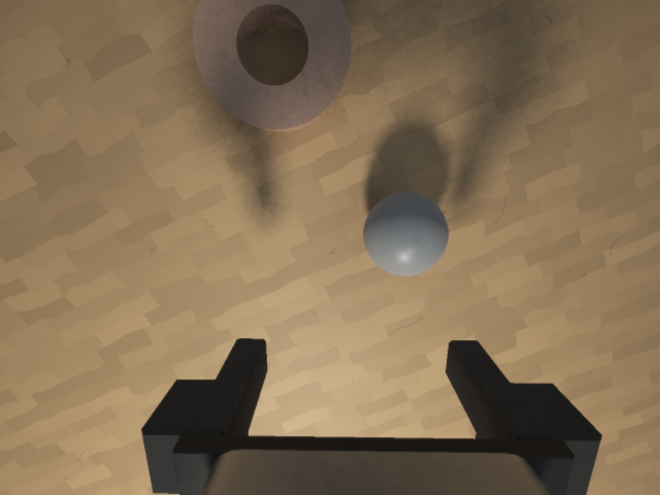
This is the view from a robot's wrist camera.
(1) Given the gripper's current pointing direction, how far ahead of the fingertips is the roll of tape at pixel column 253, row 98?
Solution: approx. 3.4 cm
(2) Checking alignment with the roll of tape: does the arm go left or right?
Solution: left
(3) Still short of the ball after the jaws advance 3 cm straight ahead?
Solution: no
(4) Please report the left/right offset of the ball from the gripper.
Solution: 2.2 cm right
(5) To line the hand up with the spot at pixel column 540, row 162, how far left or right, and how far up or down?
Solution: 10.4 cm right, 8.3 cm up
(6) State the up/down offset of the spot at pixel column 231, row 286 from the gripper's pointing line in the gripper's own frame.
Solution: 1.1 cm up
